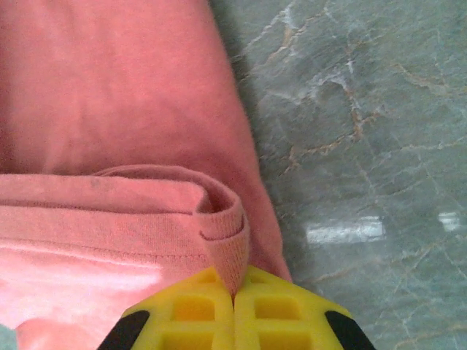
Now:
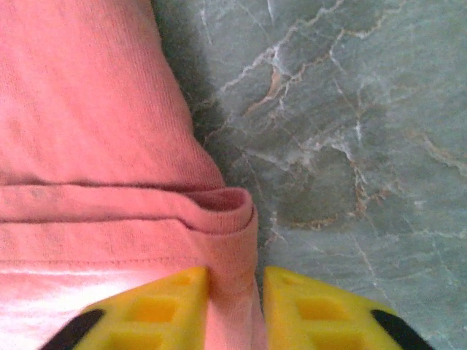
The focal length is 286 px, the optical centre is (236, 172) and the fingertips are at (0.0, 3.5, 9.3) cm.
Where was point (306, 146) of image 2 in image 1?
[312, 83]
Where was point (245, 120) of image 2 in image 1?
[266, 67]
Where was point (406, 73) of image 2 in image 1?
[379, 17]
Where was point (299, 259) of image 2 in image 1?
[313, 183]
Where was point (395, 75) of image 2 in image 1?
[372, 20]
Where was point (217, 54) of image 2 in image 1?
[245, 18]
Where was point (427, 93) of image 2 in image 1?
[397, 31]
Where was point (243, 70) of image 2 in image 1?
[264, 28]
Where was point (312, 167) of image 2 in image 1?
[318, 99]
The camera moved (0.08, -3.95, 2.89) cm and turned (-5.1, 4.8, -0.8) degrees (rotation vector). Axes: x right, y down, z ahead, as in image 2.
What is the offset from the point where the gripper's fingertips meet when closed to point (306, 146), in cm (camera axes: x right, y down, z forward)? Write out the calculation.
In image 1: (312, 83)
Lens distortion: small
Without the rotation = (312, 83) rotated by (5.1, -4.8, 0.8) degrees = (290, 57)
Parallax in y = 57 - 146 = -89 px
Pixels from centre = 57 - 172 = -115 px
Depth = (focal length · move down - pixels from centre · move ahead) / parallax = (286 · (-3.95) - (-115) · 2.89) / (-89) = (-1129.7 - (-332.35)) / (-89) = -797.35 / (-89) = 9.0 cm
Right of the camera = (x - centre x) · depth / focal length = (306 - 236) · 9.0 / 286 = 2.2 cm
Down from the camera = (y - centre y) · depth / focal length = (146 - 172) · 9.0 / 286 = -0.8 cm
Offset = (right, down, depth) - fingertips = (2.2, -0.8, 9.0) - (0.0, 3.5, 9.3) = (2.2, -4.3, -0.3) cm
Between the fingers? no
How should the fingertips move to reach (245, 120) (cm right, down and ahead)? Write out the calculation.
In image 1: (266, 67)
Lens distortion: small
Without the rotation = (266, 67) rotated by (5.1, -4.8, 0.8) degrees = (244, 38)
Parallax in y = 38 - 120 = -82 px
Pixels from centre = 38 - 172 = -134 px
Depth = (focal length · move down - pixels from centre · move ahead) / parallax = (286 · (-3.95) - (-134) · 2.89) / (-82) = (-1129.7 - (-387.26)) / (-82) = -742.44 / (-82) = 9.1 cm
Right of the camera = (x - centre x) · depth / focal length = (245 - 236) · 9.1 / 286 = 0.3 cm
Down from the camera = (y - centre y) · depth / focal length = (120 - 172) · 9.1 / 286 = -1.7 cm
Offset = (right, down, depth) - fingertips = (0.3, -1.7, 9.1) - (0.0, 3.5, 9.3) = (0.3, -5.2, -0.2) cm
Between the fingers? no
